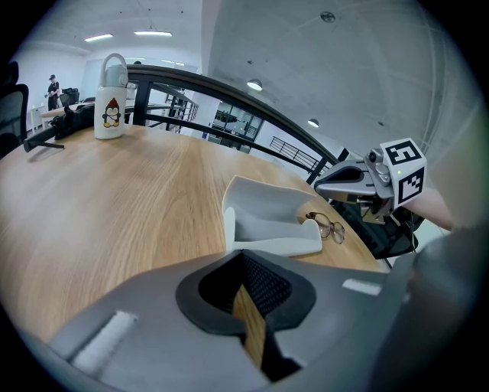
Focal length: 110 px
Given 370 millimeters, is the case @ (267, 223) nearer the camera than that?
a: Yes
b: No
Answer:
a
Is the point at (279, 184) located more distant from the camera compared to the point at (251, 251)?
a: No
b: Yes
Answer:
b
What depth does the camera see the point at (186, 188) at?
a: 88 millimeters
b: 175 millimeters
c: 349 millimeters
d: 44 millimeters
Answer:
b
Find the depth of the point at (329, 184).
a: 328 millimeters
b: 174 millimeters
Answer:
b
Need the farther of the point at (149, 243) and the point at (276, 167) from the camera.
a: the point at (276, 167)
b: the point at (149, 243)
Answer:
a
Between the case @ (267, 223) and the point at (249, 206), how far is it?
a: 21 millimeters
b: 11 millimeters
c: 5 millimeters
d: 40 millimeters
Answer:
d
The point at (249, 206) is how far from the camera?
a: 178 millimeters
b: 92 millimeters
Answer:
a
